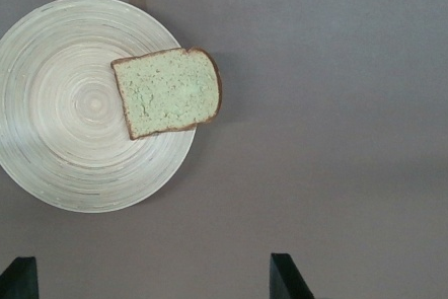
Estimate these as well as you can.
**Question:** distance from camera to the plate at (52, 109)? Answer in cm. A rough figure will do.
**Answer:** about 57 cm

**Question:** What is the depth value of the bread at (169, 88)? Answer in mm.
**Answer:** about 527 mm

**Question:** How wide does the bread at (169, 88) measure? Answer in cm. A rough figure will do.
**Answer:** about 14 cm

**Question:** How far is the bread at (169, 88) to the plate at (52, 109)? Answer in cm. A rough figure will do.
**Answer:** about 18 cm

